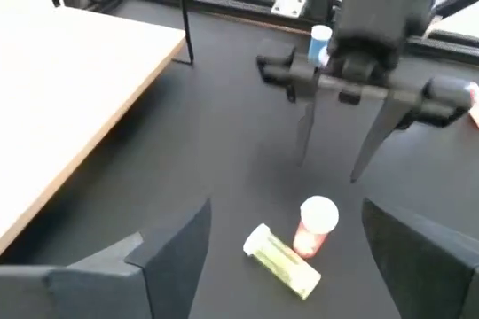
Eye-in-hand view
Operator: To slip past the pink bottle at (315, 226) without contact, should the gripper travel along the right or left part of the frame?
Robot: left
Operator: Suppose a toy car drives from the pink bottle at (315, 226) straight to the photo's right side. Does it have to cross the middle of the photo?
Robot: no
